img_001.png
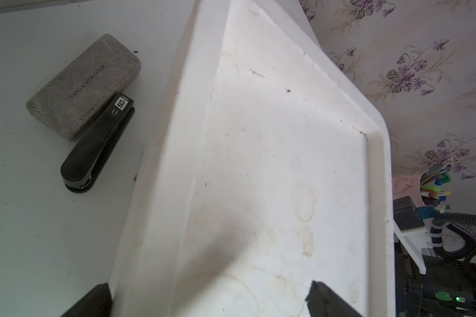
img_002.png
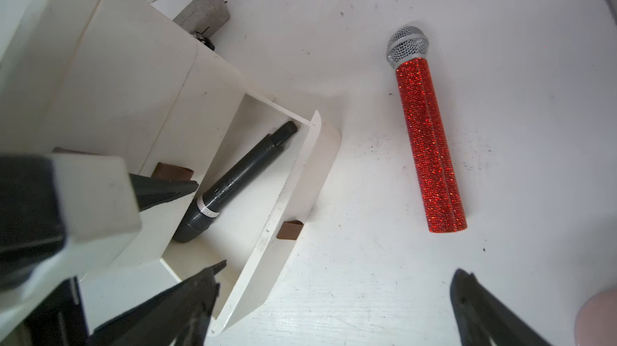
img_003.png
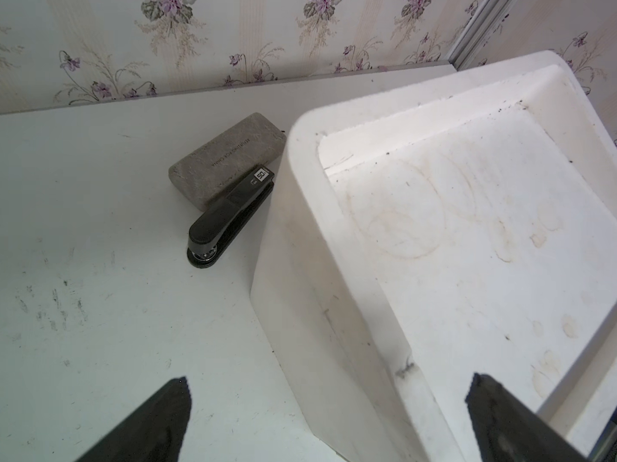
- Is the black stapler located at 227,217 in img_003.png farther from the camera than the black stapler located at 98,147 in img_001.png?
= yes
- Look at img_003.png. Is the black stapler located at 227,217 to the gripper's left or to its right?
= left
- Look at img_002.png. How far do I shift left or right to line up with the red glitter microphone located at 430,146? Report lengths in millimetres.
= right: 109
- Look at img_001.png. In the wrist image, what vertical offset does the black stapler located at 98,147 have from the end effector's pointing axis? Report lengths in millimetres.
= up: 2
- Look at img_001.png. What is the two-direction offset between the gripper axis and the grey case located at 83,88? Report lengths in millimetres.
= left: 184 / up: 65
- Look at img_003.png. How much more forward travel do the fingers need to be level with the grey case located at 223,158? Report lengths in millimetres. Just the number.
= 326
